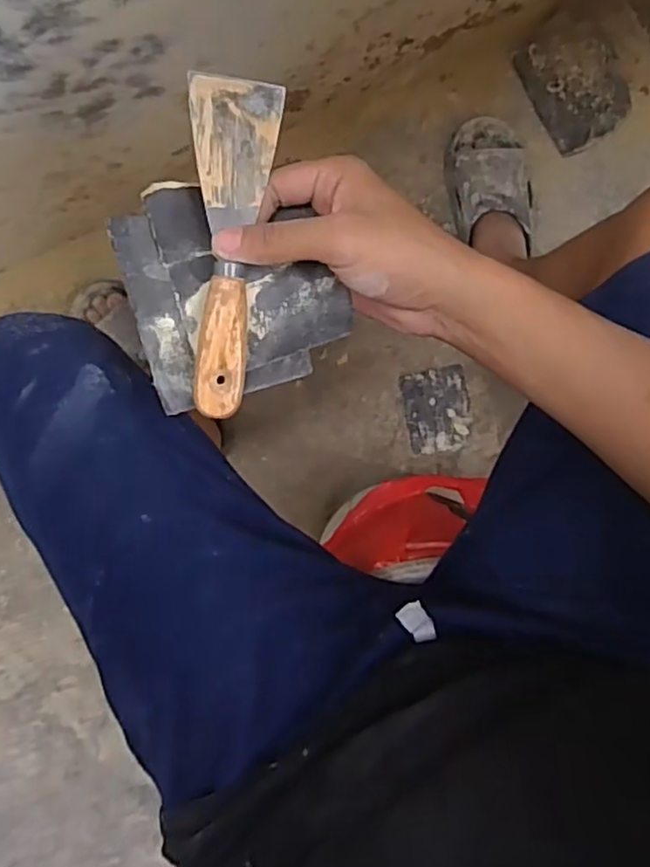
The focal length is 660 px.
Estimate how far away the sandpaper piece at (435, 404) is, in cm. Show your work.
Edges: (431, 368), (447, 454)
Actual size across the line of sight ≈ 12.6 cm
Apparent size = √((447 - 431)² + (454 - 368)²) = 87 px
Distance from the camera = focal length · actual size / apparent size = 660 · 12.6 / 87 = 95.6 cm
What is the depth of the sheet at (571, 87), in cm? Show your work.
Edges: (533, 40), (586, 147)
Actual size across the line of sight ≈ 16.1 cm
Apparent size = √((586 - 533)² + (147 - 40)²) = 119 px
Distance from the camera = focal length · actual size / apparent size = 660 · 16.1 / 119 = 89.3 cm
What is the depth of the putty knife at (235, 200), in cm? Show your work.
Edges: (228, 76), (228, 419)
Actual size across the line of sight ≈ 18.0 cm
Apparent size = 419 - 76 = 343 px
Distance from the camera = focal length · actual size / apparent size = 660 · 18.0 / 343 = 34.6 cm
